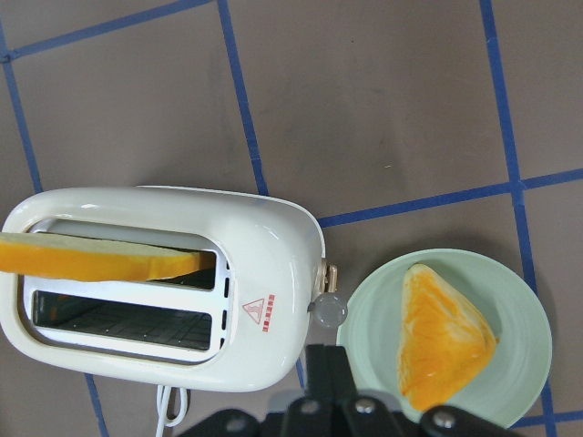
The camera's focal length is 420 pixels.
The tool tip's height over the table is 0.271 m.
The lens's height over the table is 0.421 m.
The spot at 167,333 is 0.144 m above the table.
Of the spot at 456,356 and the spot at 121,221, the spot at 121,221 is higher.
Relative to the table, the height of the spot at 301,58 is 0.000 m.
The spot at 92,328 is 0.153 m above the table.
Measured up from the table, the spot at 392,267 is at 0.017 m.
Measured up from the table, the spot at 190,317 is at 0.127 m.
